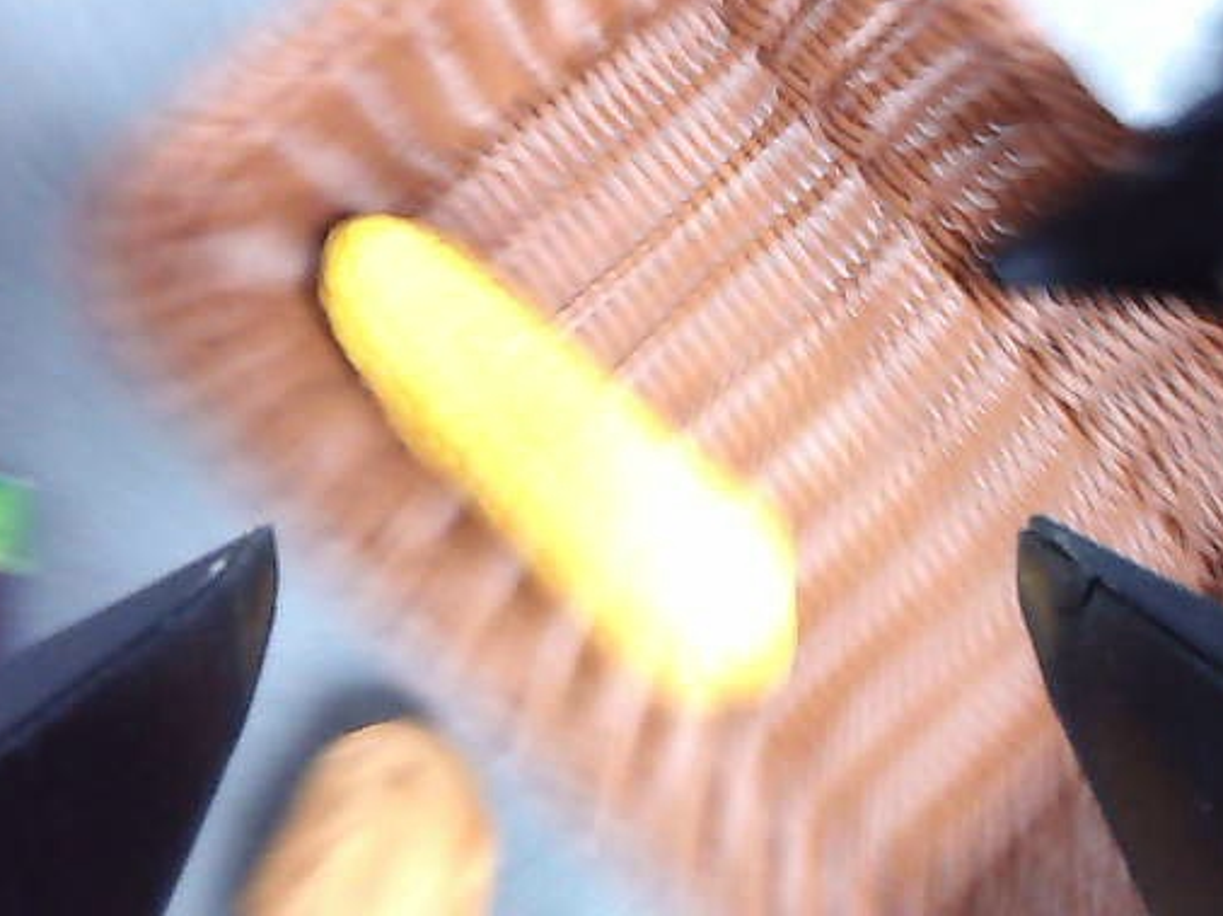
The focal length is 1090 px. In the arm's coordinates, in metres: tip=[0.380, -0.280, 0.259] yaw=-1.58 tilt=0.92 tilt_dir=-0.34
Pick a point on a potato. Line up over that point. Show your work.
Potato: at (380, 820)
Spot straight below the gripper: (364, 759)
Offset right in the picture ≈ 0.005 m
Offset up in the picture ≈ -0.015 m
Picture right, in the arm's axes = (cos(yaw), sin(yaw)) = (cos(-1.58), sin(-1.58)) = (-0.009, -1.000)
Picture up, in the arm's axes = (-sin(yaw), cos(yaw)) = (1.000, -0.009)
Move = offset right × picture right + offset up × picture up = 0.005 × (-0.009, -1.000) + (-0.015) × (1.000, -0.009) = (-0.015, -0.005) m
Goal = tip + move = (0.380, -0.280) + (-0.015, -0.005) = (0.365, -0.285) m
Distance to move = √((-0.015)² + (-0.005)²) = 0.016 m
Already lined up (within 0.02 m)? 0.016 < 0.02, so yes
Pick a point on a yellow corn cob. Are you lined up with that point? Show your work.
Yellow corn cob: at (564, 458)
Spot straight below the gripper: (364, 759)
Offset right in the picture ≈ 0.031 m
Offset up in the picture ≈ 0.066 m
Picture right, in the arm's axes = (cos(yaw), sin(yaw)) = (cos(-1.58), sin(-1.58)) = (-0.009, -1.000)
Picture up, in the arm's axes = (-sin(yaw), cos(yaw)) = (1.000, -0.009)
Move = offset right × picture right + offset up × picture up = 0.031 × (-0.009, -1.000) + 0.066 × (1.000, -0.009) = (0.066, -0.032) m
Goal = tip + move = (0.380, -0.280) + (0.066, -0.032) = (0.446, -0.312) m
Distance to move = √(0.066² + (-0.032)²) = 0.073 m
Lined up (within 0.02 m)? 0.073 ≥ 0.02, so no
